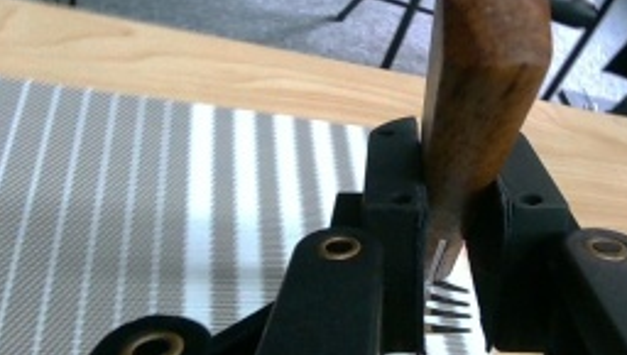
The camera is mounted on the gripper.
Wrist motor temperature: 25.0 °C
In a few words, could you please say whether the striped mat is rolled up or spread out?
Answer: Spread out flat.
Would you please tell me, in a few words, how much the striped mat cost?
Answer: Sorry, I can't tell its price.
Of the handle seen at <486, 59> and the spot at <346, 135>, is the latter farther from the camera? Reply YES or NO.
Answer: YES.
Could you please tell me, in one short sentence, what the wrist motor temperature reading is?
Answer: The wrist motor temperature reads 25.0 °C.
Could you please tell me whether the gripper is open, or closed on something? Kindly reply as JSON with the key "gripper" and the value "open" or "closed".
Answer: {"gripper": "closed"}
